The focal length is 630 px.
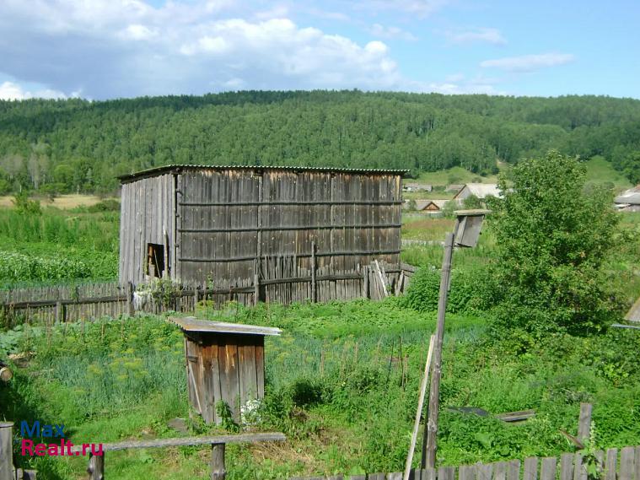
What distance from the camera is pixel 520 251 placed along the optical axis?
580 inches

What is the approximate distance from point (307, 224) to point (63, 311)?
7.98 meters

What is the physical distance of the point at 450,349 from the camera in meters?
13.6

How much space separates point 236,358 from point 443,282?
3929mm

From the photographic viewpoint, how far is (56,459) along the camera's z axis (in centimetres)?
770

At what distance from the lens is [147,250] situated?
20.7 m

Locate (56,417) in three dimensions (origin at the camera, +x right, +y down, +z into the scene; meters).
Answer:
(-3.78, 2.55, 9.10)

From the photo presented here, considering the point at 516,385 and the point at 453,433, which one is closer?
the point at 453,433

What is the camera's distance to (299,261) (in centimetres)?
2064

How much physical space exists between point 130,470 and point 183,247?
38.0ft

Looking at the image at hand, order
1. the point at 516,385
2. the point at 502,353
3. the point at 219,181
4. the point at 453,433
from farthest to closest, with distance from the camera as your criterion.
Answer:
the point at 219,181
the point at 502,353
the point at 516,385
the point at 453,433

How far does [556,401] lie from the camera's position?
9954mm

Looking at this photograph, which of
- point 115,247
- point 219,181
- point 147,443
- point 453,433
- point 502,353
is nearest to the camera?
point 147,443

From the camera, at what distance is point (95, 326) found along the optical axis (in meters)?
14.6

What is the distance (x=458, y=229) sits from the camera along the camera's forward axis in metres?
6.69

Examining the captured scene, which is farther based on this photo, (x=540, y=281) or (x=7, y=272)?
(x=7, y=272)

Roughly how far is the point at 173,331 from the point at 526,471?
33.3 ft

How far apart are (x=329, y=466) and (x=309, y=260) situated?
13.2 metres

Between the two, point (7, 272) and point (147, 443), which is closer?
point (147, 443)

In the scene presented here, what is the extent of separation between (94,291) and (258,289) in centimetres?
475

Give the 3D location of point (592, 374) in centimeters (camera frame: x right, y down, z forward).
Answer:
(504, 250, 1167)

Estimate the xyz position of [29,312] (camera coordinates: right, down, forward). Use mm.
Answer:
(-7266, 1817, 15888)

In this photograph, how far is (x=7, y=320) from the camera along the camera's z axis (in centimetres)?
1524
